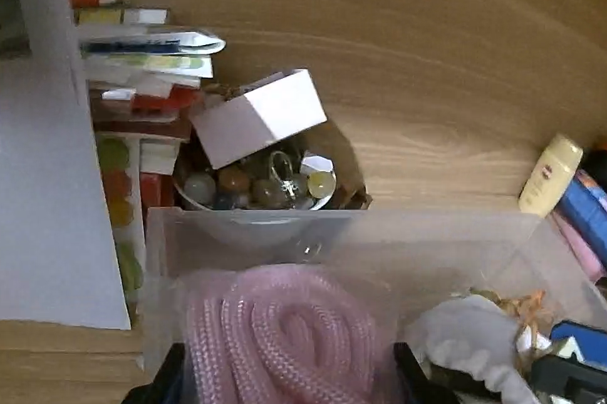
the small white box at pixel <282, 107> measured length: 7 centimeters
